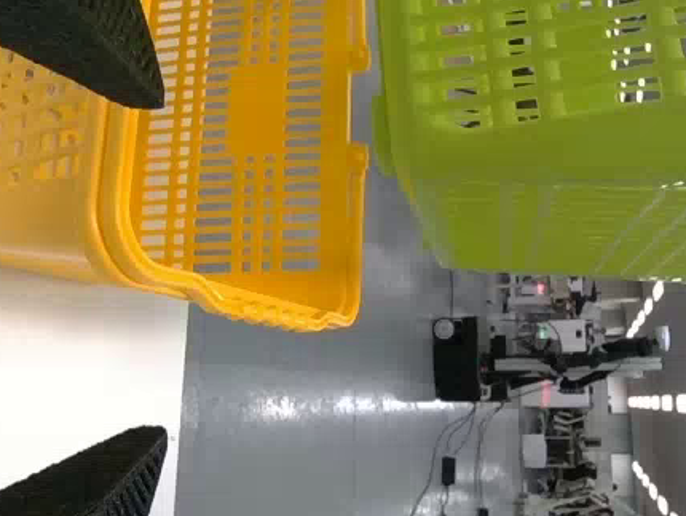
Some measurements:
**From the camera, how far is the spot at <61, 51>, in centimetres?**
About 15.6 centimetres

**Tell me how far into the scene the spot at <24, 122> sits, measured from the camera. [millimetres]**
About 283 millimetres

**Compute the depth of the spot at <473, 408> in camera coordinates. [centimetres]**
About 552.6 centimetres

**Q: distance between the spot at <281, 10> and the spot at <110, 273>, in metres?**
About 0.337 metres

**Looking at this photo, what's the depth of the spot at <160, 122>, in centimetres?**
About 52.1 centimetres

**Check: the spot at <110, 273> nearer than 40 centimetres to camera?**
Yes

